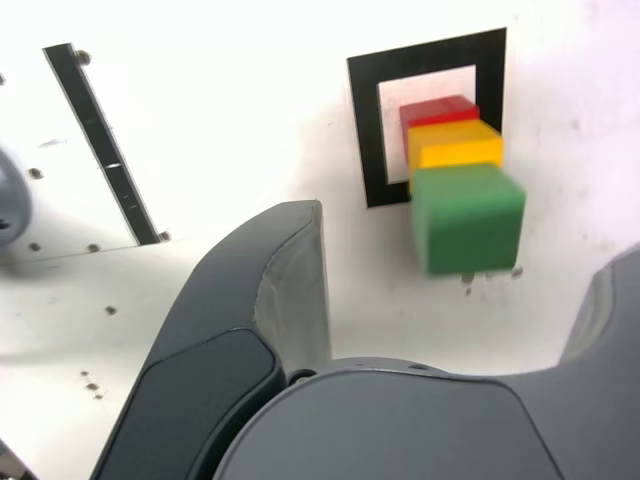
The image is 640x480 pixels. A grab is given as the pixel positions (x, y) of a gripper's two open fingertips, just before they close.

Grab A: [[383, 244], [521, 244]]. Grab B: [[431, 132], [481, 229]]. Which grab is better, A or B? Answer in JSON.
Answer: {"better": "A", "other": "finger_hits_object"}

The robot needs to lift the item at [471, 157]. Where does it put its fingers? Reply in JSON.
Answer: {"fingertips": [[373, 191], [541, 187]]}

